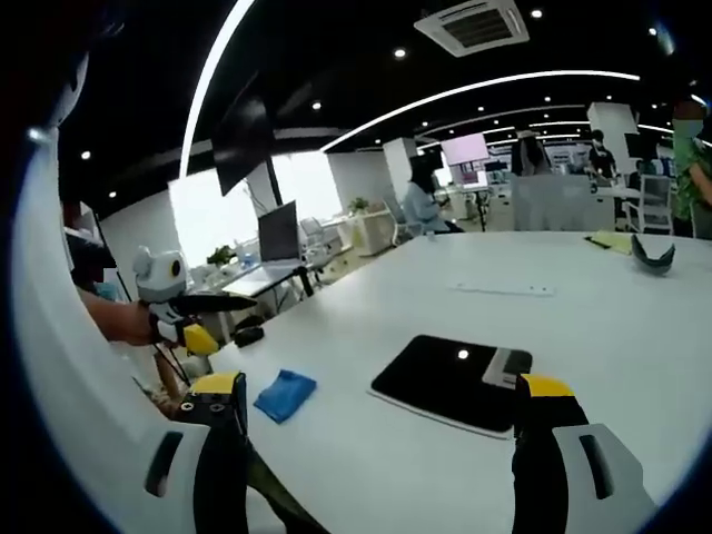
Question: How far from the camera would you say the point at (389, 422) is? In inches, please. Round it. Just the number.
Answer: 11

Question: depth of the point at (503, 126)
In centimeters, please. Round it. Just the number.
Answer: 463

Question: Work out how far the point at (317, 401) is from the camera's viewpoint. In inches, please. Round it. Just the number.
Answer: 13

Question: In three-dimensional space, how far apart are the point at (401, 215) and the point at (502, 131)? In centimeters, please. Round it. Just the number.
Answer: 489

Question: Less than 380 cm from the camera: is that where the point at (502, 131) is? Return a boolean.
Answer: False

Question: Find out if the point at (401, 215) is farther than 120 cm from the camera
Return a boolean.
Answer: True

